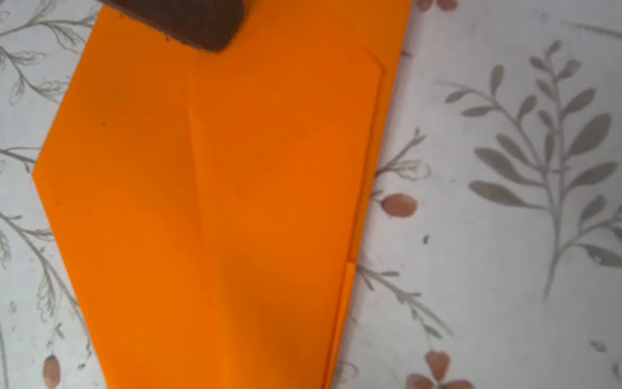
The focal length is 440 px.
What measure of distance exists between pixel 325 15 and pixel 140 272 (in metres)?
0.08

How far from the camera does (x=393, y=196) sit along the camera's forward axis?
11.1 centimetres

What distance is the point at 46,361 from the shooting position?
0.10 m

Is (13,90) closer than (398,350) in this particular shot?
No

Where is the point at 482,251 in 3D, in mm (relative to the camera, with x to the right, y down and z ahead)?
(37, 13, 105)

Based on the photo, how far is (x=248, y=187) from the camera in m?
0.11

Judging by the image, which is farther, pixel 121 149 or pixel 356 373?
pixel 121 149

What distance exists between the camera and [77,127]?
12.5cm

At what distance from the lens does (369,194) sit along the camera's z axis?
0.361 feet

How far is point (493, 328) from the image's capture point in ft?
0.33

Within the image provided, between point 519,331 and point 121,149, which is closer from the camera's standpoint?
point 519,331

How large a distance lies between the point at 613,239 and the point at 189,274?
0.09 metres

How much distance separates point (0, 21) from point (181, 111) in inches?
3.33

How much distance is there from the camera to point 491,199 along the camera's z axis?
109 mm

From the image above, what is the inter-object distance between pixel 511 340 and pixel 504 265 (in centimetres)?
1.5

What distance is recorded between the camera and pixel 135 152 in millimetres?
120

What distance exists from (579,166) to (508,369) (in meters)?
0.04

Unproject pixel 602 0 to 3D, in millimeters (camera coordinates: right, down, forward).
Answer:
(67, -42, 122)

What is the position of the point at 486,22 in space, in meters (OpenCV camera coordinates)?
(0.042, -0.040, 0.123)

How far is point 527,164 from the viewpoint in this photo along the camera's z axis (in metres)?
0.11

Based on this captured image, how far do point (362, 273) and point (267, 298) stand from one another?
0.90 inches
